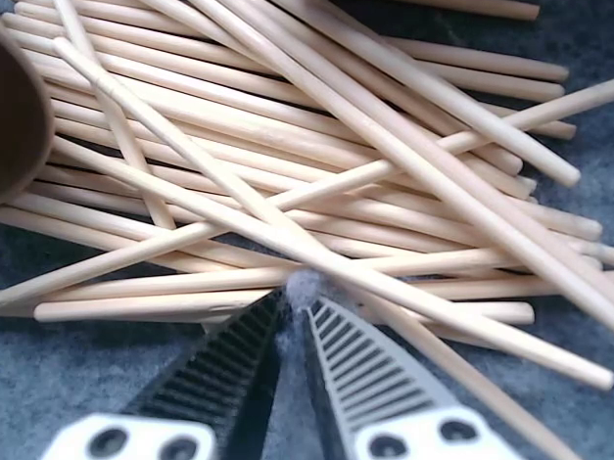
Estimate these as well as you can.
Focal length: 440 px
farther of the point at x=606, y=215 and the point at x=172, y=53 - the point at x=172, y=53
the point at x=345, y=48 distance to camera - 134 millimetres
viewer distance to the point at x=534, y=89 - 130 millimetres
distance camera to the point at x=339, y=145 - 133 millimetres
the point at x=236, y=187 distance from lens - 121 millimetres
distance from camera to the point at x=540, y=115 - 119 millimetres
